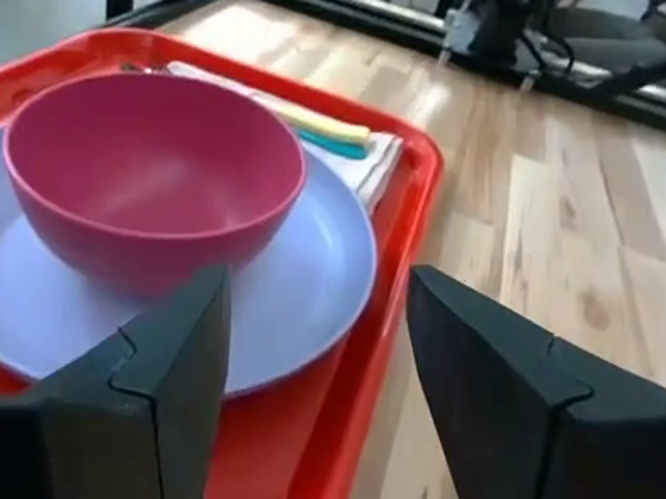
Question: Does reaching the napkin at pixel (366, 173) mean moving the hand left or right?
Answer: right

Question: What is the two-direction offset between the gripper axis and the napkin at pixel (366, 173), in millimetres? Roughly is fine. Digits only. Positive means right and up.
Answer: [58, -73]

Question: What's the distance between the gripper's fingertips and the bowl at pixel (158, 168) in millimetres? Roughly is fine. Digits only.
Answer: 247

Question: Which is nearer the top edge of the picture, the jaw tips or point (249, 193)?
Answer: point (249, 193)

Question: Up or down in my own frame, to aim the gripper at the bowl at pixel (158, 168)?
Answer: down

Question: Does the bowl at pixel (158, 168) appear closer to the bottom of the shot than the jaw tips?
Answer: no

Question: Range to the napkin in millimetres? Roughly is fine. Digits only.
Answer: 430

